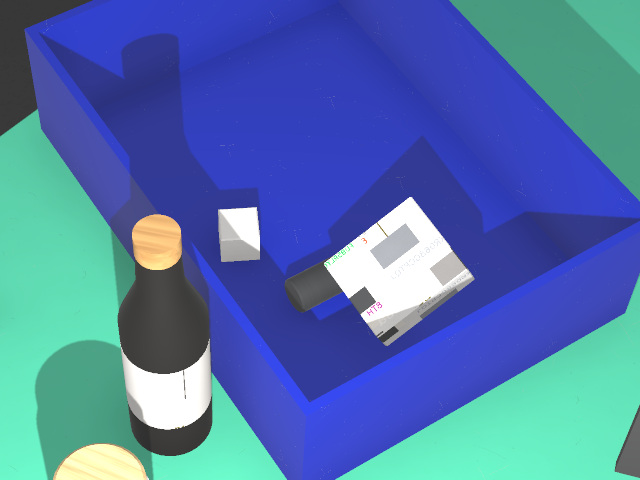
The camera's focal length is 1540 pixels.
<question>From the camera, how far is the block at column 239, row 234?</question>
<answer>118.6 cm</answer>
<question>Let me know the depth of the box at column 398, row 271.</question>
<answer>112.9 cm</answer>
<question>The bottle at column 165, row 345 nearer to the lens than the spot at pixel column 451, row 183? True or false?</question>
<answer>True</answer>
<question>What distance separates the spot at pixel column 345, row 330 from the camera?</question>
<answer>117.5 cm</answer>
<question>does the spot at pixel column 540, row 318 sit further than 140 cm away from the lens
True or false?</question>
<answer>False</answer>
<question>Depth estimate for the spot at pixel column 109, row 471, please.</question>
<answer>94.0 cm</answer>
